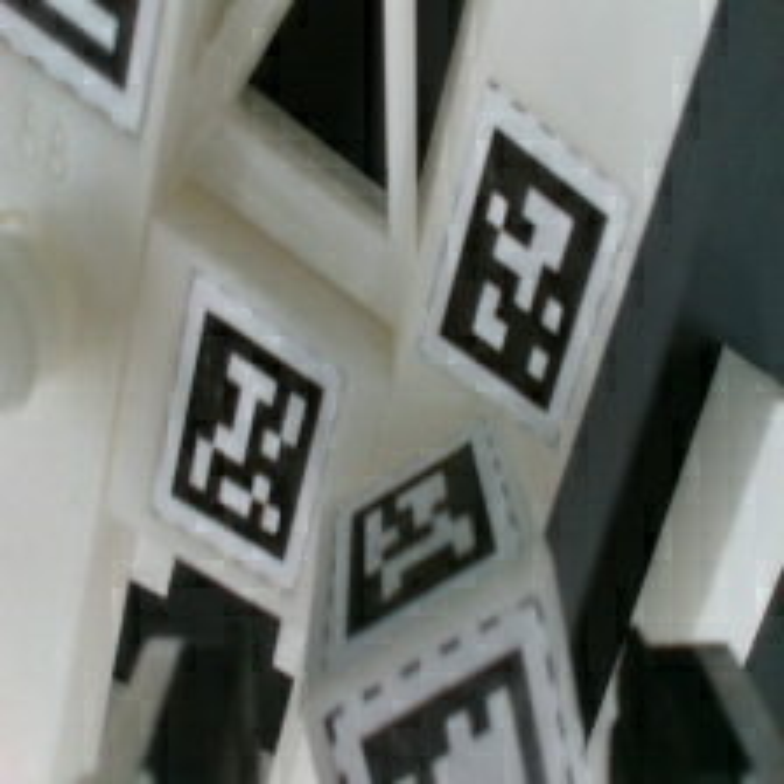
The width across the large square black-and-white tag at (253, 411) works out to 1.1 in.
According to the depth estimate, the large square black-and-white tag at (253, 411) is 3.8 in from the camera.
